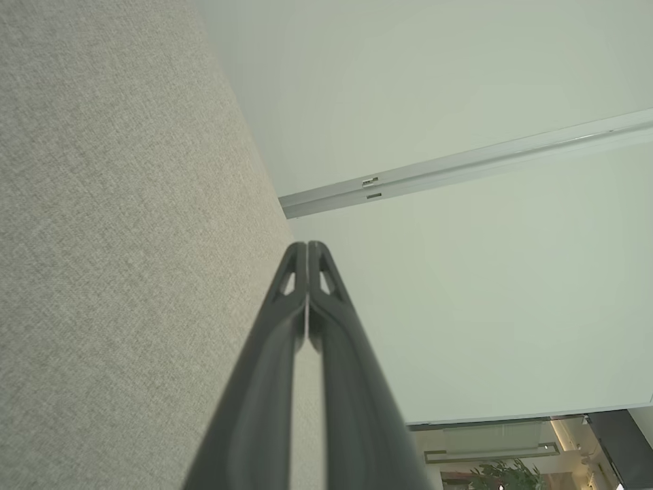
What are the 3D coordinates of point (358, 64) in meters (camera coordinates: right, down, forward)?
(0.060, -0.331, 0.605)

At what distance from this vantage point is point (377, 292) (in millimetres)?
947

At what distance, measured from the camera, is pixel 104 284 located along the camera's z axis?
15.8 centimetres

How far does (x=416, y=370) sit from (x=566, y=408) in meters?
0.524

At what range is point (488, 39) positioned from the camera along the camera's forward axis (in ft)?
1.896

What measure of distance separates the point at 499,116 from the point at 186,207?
25.11 inches

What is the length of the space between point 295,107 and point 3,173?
1.969 feet

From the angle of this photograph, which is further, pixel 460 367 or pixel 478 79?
pixel 460 367

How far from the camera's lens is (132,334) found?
0.560 feet

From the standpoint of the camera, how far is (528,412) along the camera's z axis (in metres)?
1.190

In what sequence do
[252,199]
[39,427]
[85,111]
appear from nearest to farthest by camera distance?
[39,427]
[85,111]
[252,199]

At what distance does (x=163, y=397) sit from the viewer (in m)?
0.186

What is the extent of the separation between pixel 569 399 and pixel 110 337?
1.423 metres

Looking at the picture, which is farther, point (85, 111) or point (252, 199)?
point (252, 199)

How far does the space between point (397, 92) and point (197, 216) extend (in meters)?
0.525

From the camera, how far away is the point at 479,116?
651 millimetres

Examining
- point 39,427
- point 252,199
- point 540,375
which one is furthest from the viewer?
point 540,375

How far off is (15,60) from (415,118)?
638mm

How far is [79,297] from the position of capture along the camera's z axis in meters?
0.145

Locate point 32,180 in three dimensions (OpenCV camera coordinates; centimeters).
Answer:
(-12.7, -2.8, 13.0)

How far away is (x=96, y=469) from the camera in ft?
0.468

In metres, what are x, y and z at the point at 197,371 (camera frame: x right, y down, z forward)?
(-0.085, 0.084, 0.217)
